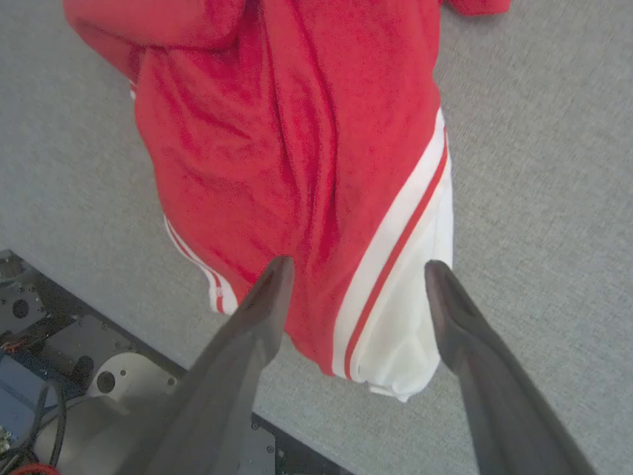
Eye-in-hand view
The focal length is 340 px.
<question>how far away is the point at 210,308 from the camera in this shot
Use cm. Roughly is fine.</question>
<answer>Close to 19 cm.</answer>
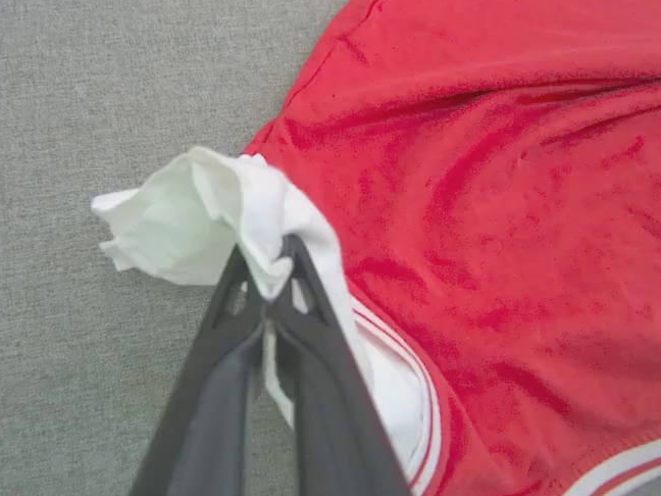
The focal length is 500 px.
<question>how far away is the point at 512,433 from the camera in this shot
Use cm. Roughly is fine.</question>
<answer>Close to 20 cm.</answer>
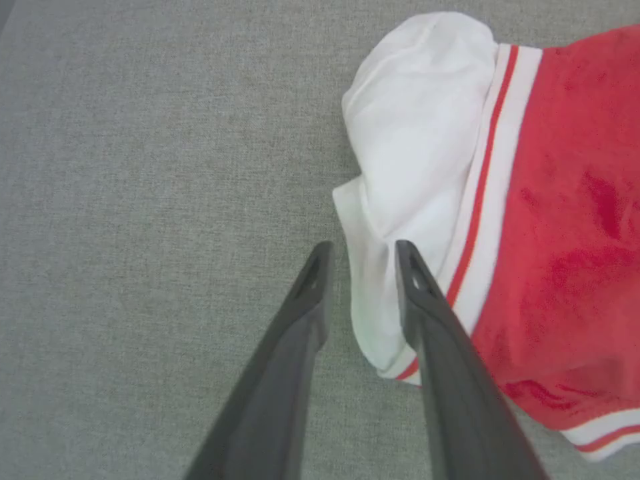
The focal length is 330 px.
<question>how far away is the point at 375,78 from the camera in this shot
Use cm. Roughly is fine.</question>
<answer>Close to 13 cm.</answer>
